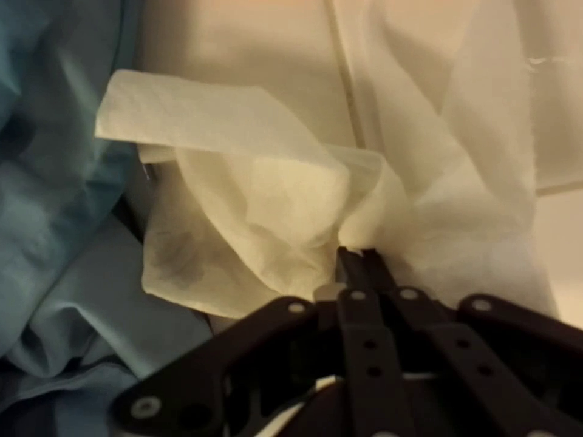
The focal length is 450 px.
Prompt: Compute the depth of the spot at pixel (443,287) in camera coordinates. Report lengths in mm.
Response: Depth: 142 millimetres.

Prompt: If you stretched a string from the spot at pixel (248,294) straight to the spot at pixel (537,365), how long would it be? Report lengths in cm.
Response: 10.1 centimetres

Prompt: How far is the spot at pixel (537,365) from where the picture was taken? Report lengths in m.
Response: Approximately 0.108 metres.

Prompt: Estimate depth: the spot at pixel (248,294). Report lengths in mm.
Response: 174 millimetres from the camera.

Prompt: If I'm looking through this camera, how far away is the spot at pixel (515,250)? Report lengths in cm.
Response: Estimated at 14.0 centimetres.

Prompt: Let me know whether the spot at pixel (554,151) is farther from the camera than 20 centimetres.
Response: No

